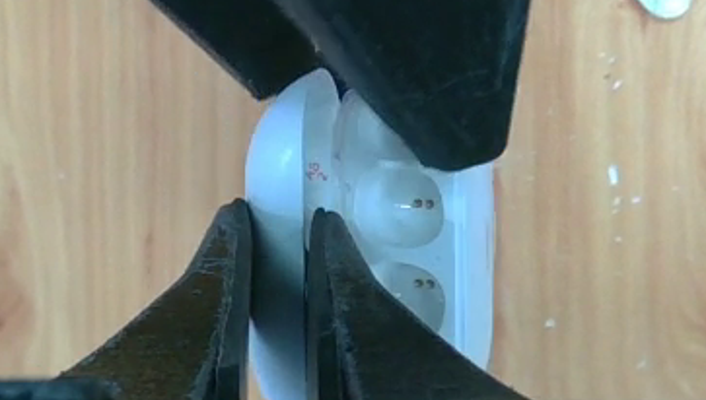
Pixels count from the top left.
Can you tell me whether the point at x=234, y=16 or the point at x=541, y=57 is closer to the camera?
[A] the point at x=541, y=57 [B] the point at x=234, y=16
Answer: B
What's the distance from my viewpoint to the point at x=407, y=76?
[A] 157 millimeters [B] 242 millimeters [C] 102 millimeters
Answer: C
For the log: distance between the point at x=407, y=76 and the point at x=249, y=41?
[A] 15 millimeters [B] 53 millimeters [C] 35 millimeters [D] 23 millimeters
Answer: B
How far from the camera would you say the point at x=557, y=220 is?
[A] 375 millimeters [B] 573 millimeters
Answer: A
